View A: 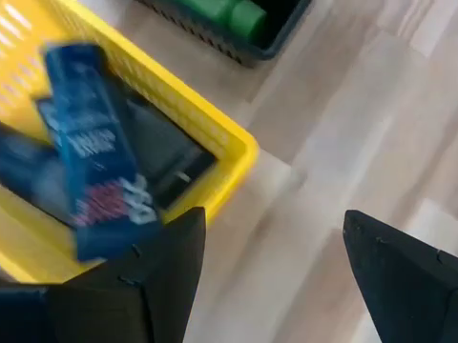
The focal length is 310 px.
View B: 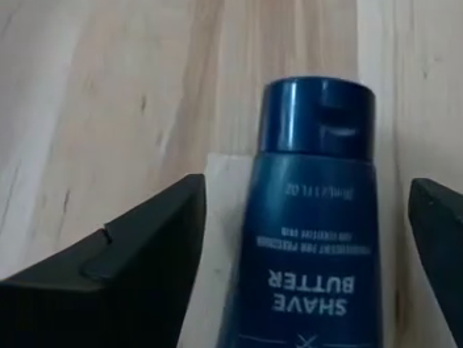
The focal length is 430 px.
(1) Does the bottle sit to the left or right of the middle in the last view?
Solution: right
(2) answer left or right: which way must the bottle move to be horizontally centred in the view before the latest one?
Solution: right
